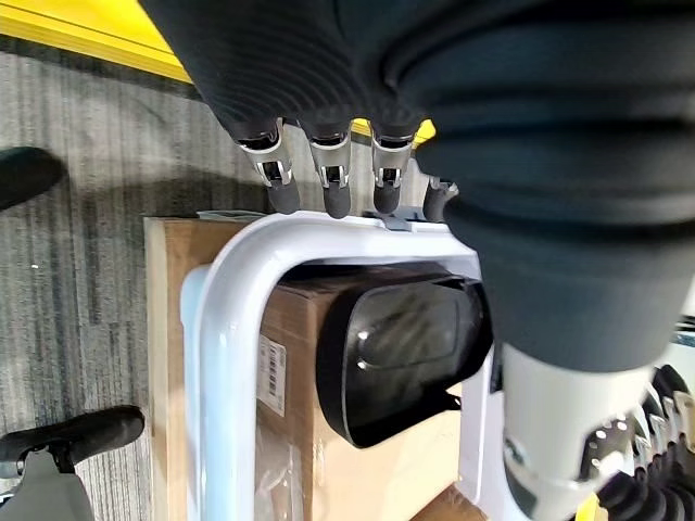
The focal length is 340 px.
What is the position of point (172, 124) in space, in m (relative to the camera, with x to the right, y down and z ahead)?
(-0.295, -0.252, 0.551)

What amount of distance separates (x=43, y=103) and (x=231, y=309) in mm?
545

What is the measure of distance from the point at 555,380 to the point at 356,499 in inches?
11.87

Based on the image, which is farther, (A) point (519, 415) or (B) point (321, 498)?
(B) point (321, 498)

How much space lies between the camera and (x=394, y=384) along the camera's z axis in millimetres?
294

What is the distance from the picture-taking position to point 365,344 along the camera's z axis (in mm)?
270

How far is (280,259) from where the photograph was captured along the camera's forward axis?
6.49 inches

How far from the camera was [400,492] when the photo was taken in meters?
0.345

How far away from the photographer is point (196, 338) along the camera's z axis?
0.151 m

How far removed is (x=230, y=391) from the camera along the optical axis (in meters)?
0.149

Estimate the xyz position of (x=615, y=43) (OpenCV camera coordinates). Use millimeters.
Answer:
(30, -28, 39)

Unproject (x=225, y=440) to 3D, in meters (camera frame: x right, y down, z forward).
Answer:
(-0.057, 0.070, 0.150)

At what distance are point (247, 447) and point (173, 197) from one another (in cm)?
52.4

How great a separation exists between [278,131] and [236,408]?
116mm

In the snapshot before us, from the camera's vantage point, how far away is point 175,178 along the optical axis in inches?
22.14

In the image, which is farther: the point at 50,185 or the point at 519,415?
the point at 50,185

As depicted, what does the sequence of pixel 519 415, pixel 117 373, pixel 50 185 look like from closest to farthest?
pixel 519 415 < pixel 50 185 < pixel 117 373

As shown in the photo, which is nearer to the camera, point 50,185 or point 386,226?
point 386,226

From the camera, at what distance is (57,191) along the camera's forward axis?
481 millimetres

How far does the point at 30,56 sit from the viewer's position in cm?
44.1

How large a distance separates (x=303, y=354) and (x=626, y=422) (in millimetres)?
218

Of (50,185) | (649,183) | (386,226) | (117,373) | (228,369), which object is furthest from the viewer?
(117,373)

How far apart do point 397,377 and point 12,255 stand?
1.790ft
